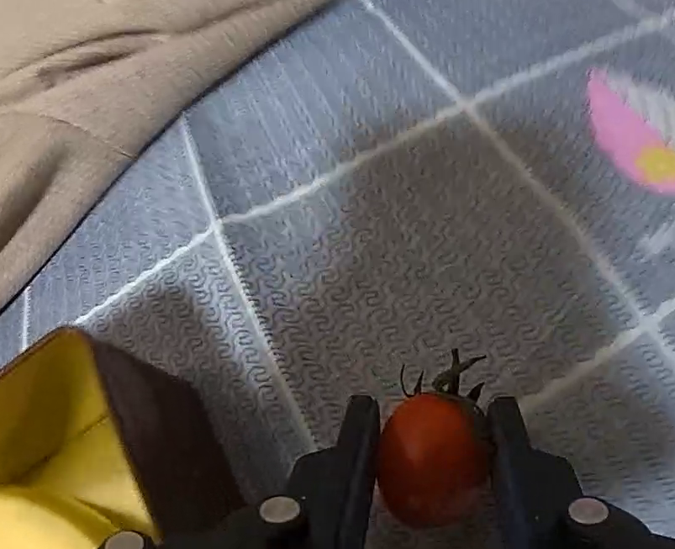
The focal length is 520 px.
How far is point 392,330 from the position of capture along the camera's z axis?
0.590ft

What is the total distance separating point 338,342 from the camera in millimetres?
184

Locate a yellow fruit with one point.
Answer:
(14,530)

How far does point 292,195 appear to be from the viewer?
0.715 ft

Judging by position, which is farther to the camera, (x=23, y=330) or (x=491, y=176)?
(x=23, y=330)

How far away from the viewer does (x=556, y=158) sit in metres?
0.193

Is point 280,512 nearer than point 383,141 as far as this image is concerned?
Yes

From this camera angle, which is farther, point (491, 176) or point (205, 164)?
point (205, 164)

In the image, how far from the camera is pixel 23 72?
250 mm

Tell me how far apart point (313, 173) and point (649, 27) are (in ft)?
0.631

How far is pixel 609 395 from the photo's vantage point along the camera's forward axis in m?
0.150

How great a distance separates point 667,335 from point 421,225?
101mm

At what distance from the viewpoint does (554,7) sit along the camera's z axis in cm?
23.4

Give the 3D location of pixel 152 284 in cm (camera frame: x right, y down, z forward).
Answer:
(-8.2, 0.4, 21.8)

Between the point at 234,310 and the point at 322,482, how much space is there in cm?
12.0

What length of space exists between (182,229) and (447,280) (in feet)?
0.395

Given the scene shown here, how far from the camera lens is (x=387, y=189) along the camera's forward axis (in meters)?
0.207

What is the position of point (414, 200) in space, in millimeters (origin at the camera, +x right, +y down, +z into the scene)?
(30, -29, 202)

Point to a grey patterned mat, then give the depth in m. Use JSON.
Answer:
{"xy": [477, 236], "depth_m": 0.187}

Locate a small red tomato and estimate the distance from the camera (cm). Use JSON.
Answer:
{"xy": [432, 467], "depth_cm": 10.9}

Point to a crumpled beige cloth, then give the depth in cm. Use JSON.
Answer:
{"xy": [39, 127], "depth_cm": 24.4}
